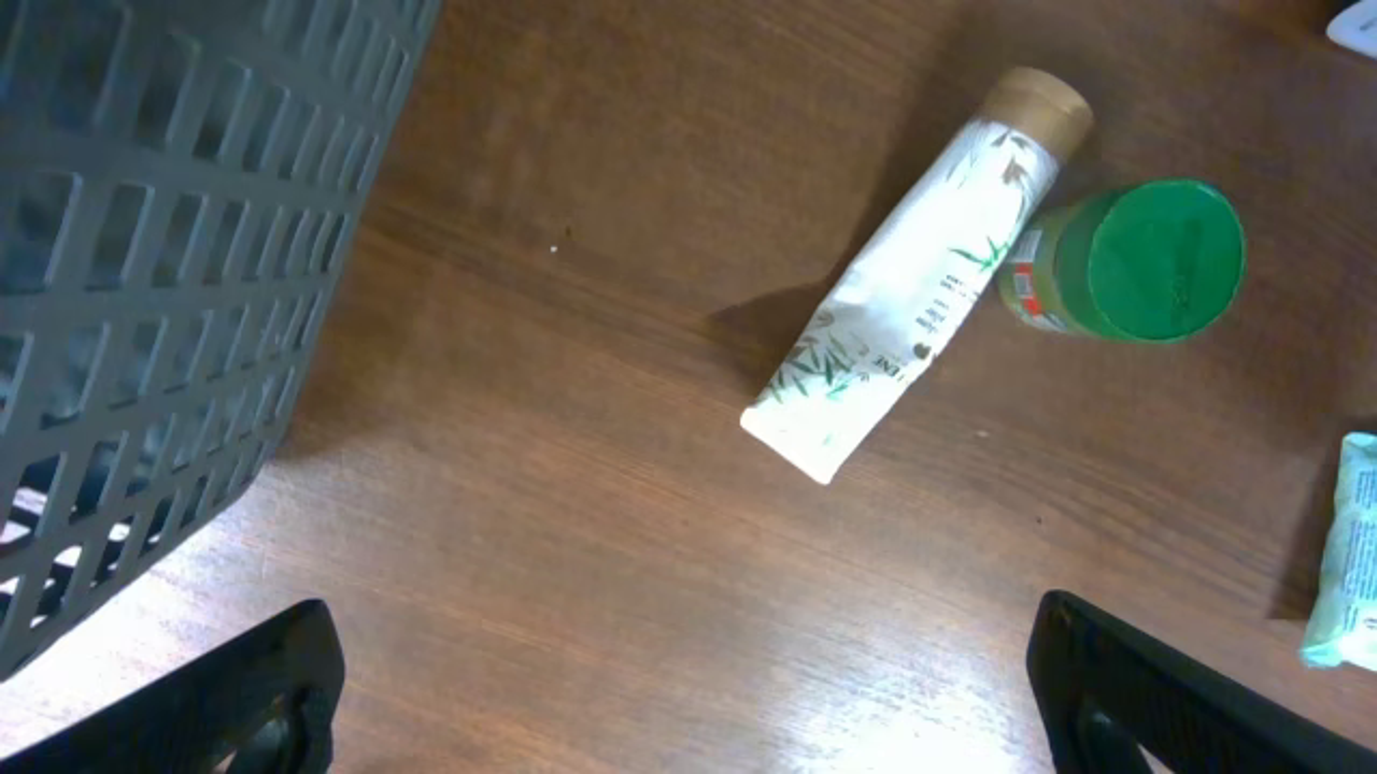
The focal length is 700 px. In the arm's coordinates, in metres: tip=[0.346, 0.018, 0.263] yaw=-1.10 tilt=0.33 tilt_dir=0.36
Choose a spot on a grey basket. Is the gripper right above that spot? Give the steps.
Grey basket: pixel (199, 110)
Going straight down, the gripper lands at: (669, 387)
Error right in the image ≈ -0.122 m
Error up in the image ≈ 0.093 m
Image right, in the arm's axes = (cos(yaw), sin(yaw)) = (cos(-1.10), sin(-1.10)) = (0.454, -0.891)
Image up, in the arm's axes = (-sin(yaw), cos(yaw)) = (0.891, 0.454)
Move = error right × image right + error up × image up = -0.122 × (0.454, -0.891) + 0.093 × (0.891, 0.454) = (0.027, 0.151) m
New position = tip + move = (0.346, 0.018) + (0.027, 0.151) = (0.373, 0.169) m
Length of the move = √(0.027² + 0.151²) = 0.153 m
Lined up (within 0.02 m)? 0.153 ≥ 0.02, so no
